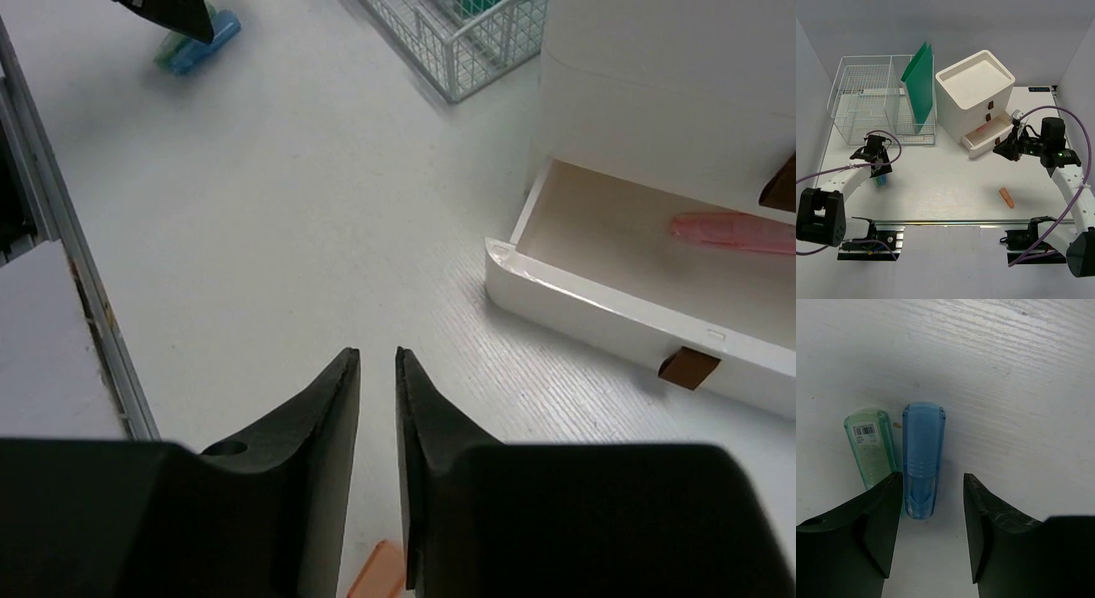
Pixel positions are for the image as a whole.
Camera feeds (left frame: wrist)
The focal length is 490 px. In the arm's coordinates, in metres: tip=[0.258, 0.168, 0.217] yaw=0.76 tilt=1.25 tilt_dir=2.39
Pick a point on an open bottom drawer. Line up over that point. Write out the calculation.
Open bottom drawer: pixel (597, 299)
Going straight down, the gripper lands at: (436, 432)
Error right in the picture ≈ 0.099 m
Error up in the picture ≈ 0.063 m
Picture right, in the arm's axes = (cos(yaw), sin(yaw)) = (cos(0.76), sin(0.76)) = (0.725, 0.689)
Picture up, in the arm's axes = (-sin(yaw), cos(yaw)) = (-0.689, 0.725)
Move = error right × picture right + error up × picture up = 0.099 × (0.725, 0.689) + 0.063 × (-0.689, 0.725) = (0.028, 0.114) m
Target = tip + move = (0.258, 0.168) + (0.028, 0.114) = (0.286, 0.282) m
Length of the move = √(0.028² + 0.114²) = 0.117 m
Lined up before moving (within 0.02 m)? 0.117 ≥ 0.02, so no
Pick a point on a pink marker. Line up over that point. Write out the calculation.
Pink marker: pixel (734, 231)
Going straight down, the gripper lands at: (436, 432)
Error right in the picture ≈ 0.207 m
Error up in the picture ≈ 0.126 m
Picture right, in the arm's axes = (cos(yaw), sin(yaw)) = (cos(0.76), sin(0.76)) = (0.725, 0.689)
Picture up, in the arm's axes = (-sin(yaw), cos(yaw)) = (-0.689, 0.725)
Move = error right × picture right + error up × picture up = 0.207 × (0.725, 0.689) + 0.126 × (-0.689, 0.725) = (0.063, 0.234) m
Target = tip + move = (0.258, 0.168) + (0.063, 0.234) = (0.321, 0.402) m
Length of the move = √(0.063² + 0.234²) = 0.242 m
Lined up before moving (within 0.02 m)? 0.242 ≥ 0.02, so no
